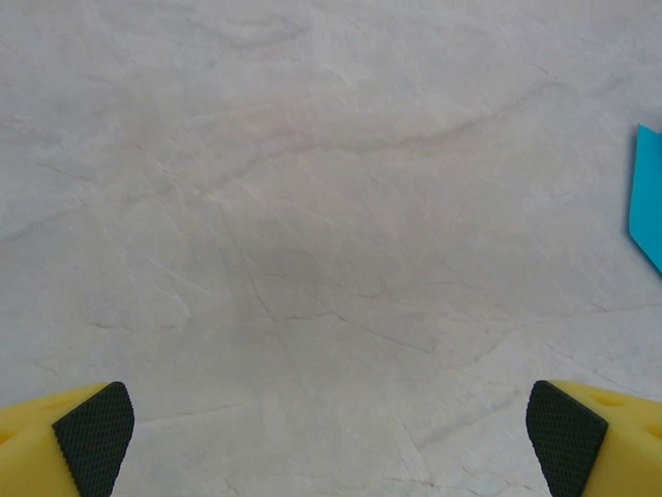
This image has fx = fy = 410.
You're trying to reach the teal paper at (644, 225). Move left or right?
right

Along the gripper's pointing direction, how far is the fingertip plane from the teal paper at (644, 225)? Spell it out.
eighteen centimetres

